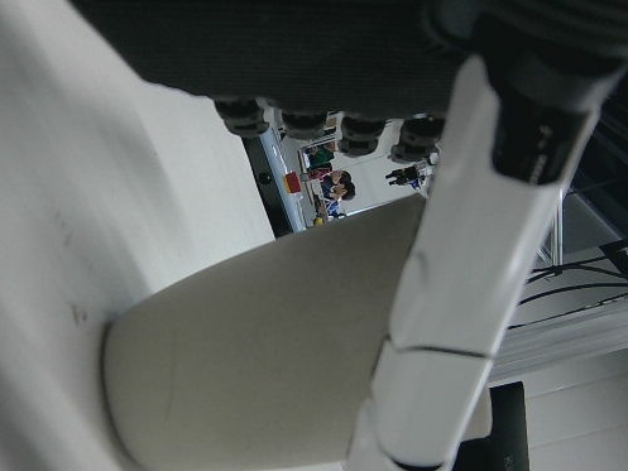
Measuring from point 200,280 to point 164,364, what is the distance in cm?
2.8

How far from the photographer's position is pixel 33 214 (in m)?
0.16

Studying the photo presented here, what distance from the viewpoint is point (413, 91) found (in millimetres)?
92

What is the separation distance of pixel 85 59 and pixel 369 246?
0.482 feet

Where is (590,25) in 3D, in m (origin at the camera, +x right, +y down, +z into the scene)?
(0.029, -0.022, 0.063)

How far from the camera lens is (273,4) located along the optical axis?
0.08 metres

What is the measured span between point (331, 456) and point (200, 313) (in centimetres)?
5.6

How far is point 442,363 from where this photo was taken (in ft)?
0.29

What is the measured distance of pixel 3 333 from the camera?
0.13m

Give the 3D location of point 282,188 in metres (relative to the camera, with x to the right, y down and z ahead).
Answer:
(-0.041, -0.061, 0.763)

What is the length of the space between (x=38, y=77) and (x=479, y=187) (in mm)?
161

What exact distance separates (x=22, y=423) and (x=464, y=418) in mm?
98

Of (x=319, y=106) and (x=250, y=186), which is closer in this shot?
(x=319, y=106)

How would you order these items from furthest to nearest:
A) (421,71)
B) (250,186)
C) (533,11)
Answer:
(250,186) → (421,71) → (533,11)

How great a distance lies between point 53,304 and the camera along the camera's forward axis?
15.7cm

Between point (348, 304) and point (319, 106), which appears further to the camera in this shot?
point (348, 304)

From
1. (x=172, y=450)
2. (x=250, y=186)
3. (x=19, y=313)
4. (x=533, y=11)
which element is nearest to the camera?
(x=533, y=11)

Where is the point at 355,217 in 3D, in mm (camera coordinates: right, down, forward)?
(12, -5, 176)

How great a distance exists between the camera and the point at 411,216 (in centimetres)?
16.5

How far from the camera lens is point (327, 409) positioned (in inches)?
6.05

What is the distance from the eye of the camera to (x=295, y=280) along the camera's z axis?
16.2 cm

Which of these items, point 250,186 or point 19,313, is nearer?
point 19,313

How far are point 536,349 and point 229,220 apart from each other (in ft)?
1.66
